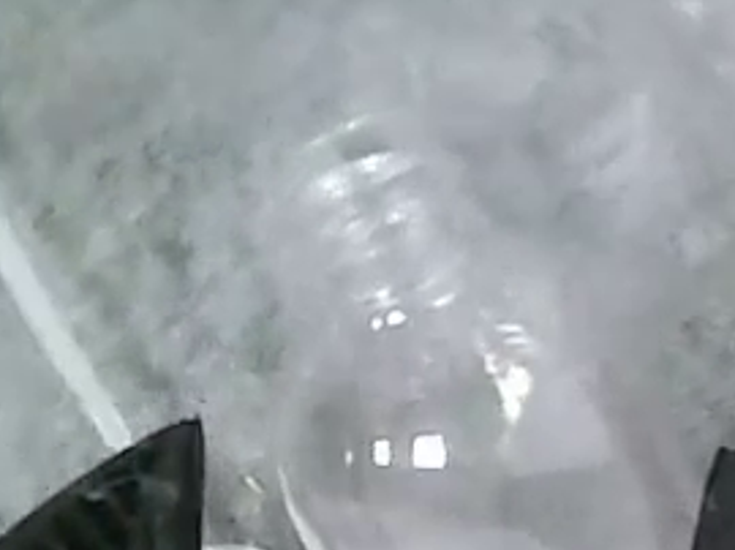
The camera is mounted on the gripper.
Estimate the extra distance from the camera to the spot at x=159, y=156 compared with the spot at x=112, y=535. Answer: 3.5 cm
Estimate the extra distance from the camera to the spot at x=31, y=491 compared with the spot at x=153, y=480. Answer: 4.7 cm
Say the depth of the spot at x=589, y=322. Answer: 15.8 cm
